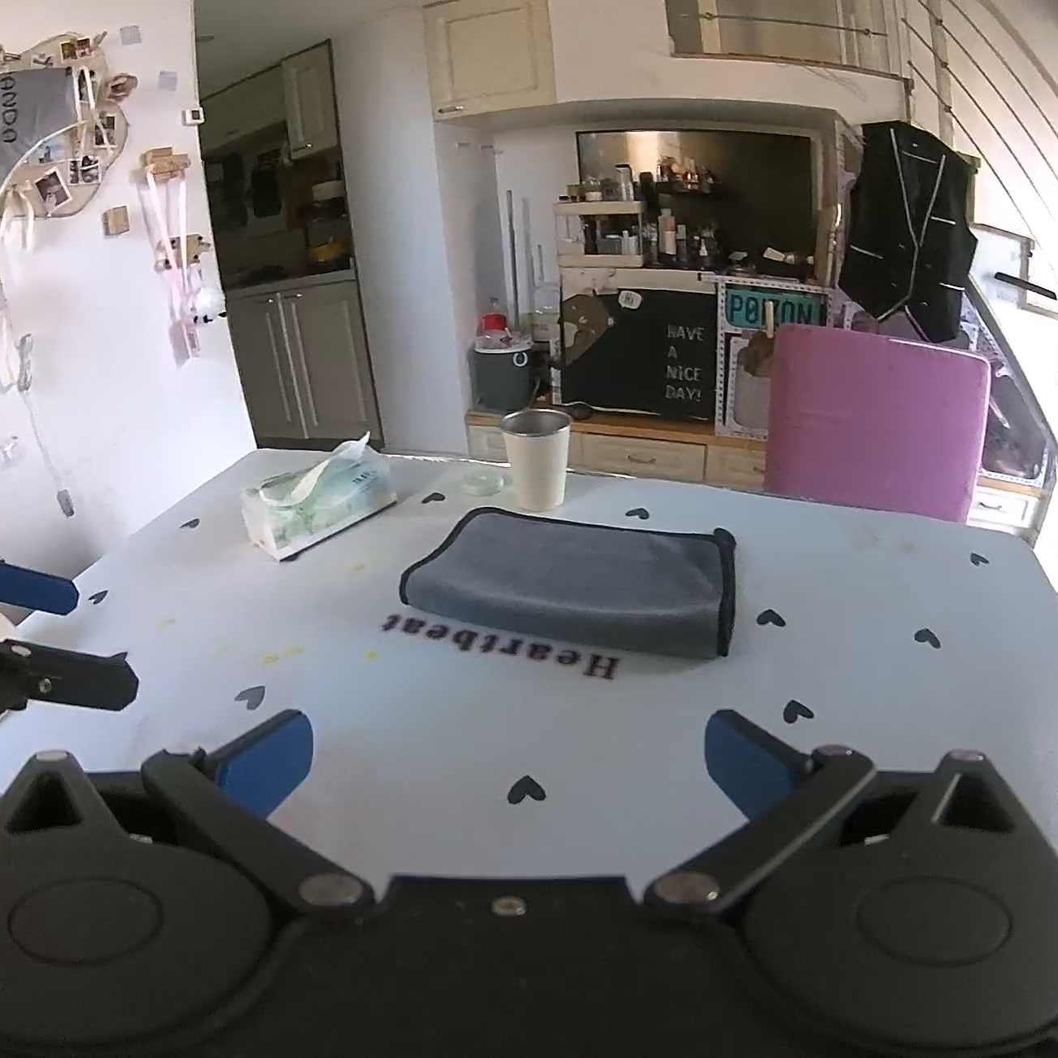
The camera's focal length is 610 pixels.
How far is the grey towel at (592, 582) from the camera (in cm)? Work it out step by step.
True size ~ 30.7 cm
Edge pixels: (411, 566), (734, 596)
Size in pixels = sqrt((734 - 411)**2 + (596 - 566)**2) = 324 px
Depth = focal length * true size / size in pixels = 610 * 30.7 / 324 = 57.8 cm
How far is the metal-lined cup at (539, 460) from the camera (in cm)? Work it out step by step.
True size ~ 6.7 cm
Edge pixels: (509, 460), (567, 460)
Size in pixels = 567 - 509 = 58 px
Depth = focal length * true size / size in pixels = 610 * 6.7 / 58 = 70.5 cm
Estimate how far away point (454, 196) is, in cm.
206.4
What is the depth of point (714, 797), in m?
0.370
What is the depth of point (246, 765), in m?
0.099
